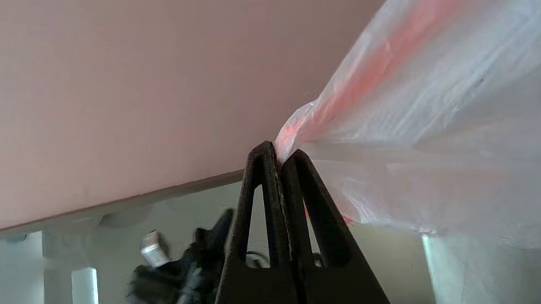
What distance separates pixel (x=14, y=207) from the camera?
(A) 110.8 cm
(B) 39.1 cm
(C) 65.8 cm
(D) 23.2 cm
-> C
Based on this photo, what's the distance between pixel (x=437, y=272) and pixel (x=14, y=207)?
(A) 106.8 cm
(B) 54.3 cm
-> A
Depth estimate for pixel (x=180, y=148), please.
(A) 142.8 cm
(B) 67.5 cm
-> B
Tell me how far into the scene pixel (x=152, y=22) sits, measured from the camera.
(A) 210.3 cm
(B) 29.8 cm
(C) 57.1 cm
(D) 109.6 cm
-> C
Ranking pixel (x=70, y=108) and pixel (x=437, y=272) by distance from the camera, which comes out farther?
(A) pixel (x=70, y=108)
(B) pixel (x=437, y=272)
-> B
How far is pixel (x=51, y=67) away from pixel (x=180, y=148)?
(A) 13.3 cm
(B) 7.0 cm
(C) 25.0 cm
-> C
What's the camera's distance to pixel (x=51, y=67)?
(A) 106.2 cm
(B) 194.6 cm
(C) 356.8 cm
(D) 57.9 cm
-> D
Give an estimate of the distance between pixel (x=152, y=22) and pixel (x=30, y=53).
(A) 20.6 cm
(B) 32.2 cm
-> A
